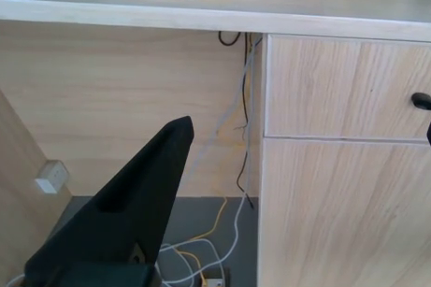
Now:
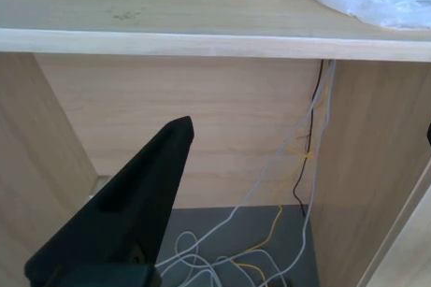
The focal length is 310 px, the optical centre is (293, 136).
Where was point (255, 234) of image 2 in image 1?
[202, 223]
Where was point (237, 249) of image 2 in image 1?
[180, 237]
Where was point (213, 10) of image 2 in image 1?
out of view
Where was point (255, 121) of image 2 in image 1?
[193, 109]
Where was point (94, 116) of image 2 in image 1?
[34, 98]
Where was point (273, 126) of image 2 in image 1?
[212, 116]
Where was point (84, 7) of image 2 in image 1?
out of view
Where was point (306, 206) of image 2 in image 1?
[255, 198]
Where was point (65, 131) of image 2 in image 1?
[4, 111]
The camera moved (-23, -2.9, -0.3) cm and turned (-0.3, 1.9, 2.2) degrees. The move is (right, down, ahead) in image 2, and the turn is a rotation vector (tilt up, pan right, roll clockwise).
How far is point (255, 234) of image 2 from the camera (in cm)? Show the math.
Match in image 1: (202, 223)
Lens distortion: small
Corrected for the turn = (202, 223) rotated by (0.3, -1.9, -2.2) degrees = (194, 226)
Parallax in x = 194 - 255 = -61 px
Pixels from centre = 194 - 293 = -99 px
Depth = (focal length * move right - pixels from centre * move ahead) / parallax = (310 * (-23) - (-99) * (-0.3)) / (-61) = (-7130 - 29.7) / (-61) = -7159.7 / (-61) = 117.4 cm
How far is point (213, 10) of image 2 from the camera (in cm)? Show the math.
Match in image 1: out of view, so can't triangulate
Estimated depth: about 26.6 cm
